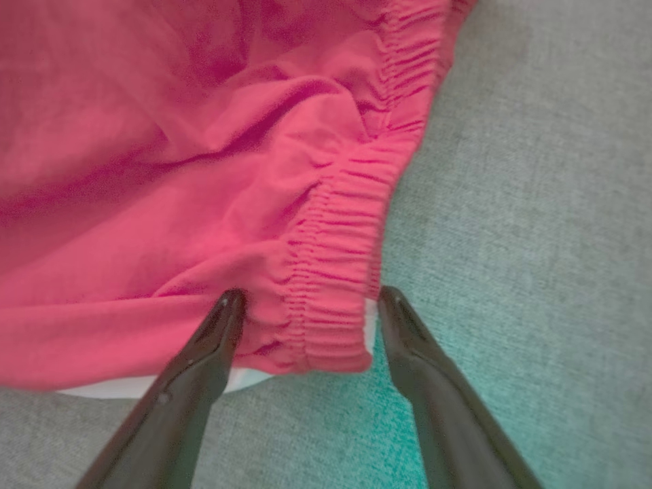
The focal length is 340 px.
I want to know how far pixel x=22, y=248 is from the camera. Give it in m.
roughly 0.105 metres
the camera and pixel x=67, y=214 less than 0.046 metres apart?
no
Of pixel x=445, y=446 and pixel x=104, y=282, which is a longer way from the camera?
pixel x=104, y=282
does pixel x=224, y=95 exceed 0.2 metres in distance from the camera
no
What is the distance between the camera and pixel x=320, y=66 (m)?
roughly 0.118 metres
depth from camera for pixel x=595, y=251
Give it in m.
roughly 0.119 metres
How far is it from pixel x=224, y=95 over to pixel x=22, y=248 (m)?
roughly 0.085 metres
